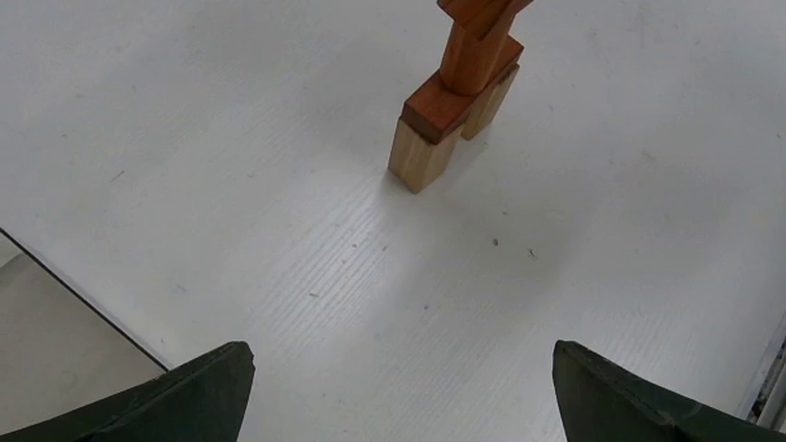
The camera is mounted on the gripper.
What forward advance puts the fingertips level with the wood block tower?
19.7 centimetres
